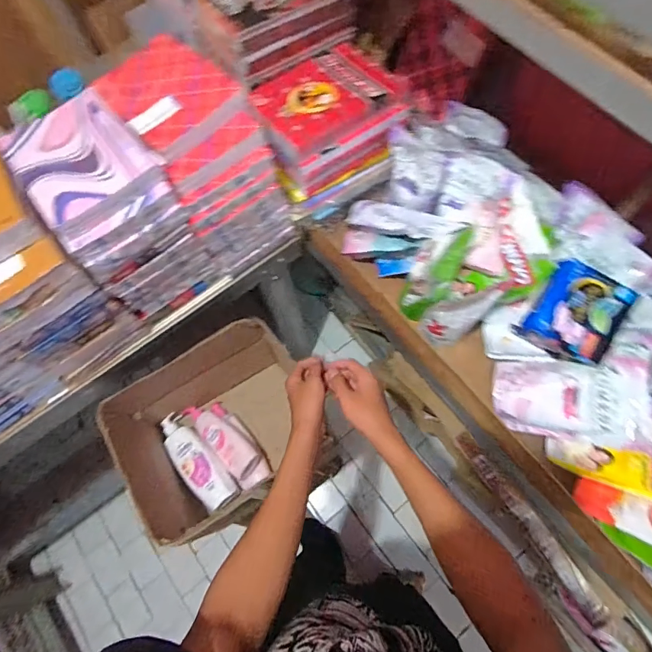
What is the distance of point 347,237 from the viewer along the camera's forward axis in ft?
2.633

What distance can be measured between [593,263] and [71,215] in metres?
0.777

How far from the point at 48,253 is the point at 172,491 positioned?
0.529 metres

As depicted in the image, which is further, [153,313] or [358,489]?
[358,489]

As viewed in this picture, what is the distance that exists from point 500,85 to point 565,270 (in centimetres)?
59.4

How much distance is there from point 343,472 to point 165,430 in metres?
0.674

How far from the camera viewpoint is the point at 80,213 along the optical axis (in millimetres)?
559

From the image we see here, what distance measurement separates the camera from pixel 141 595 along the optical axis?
137.8cm

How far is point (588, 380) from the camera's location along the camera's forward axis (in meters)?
0.639

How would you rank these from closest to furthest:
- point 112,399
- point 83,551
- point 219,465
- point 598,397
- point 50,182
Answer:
point 50,182
point 598,397
point 112,399
point 219,465
point 83,551

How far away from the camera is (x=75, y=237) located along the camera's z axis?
22.44 inches

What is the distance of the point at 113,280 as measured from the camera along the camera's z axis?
64.9 cm

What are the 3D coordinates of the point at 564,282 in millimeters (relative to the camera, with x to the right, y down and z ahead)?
(352, -64, 624)

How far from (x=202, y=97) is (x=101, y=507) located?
4.472 feet

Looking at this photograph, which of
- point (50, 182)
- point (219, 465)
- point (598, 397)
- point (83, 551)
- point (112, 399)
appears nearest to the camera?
point (50, 182)

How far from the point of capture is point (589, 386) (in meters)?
0.637

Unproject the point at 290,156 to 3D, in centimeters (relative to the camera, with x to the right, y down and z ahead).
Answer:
(-6.2, -29.3, 73.3)

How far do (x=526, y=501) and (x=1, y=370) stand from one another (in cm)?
92.7

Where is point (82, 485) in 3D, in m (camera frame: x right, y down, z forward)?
(-0.817, 0.533, 1.417)

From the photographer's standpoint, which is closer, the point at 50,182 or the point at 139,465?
the point at 50,182

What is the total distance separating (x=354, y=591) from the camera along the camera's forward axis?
44.50 inches

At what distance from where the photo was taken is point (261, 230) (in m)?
0.787

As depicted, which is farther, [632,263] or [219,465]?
[219,465]
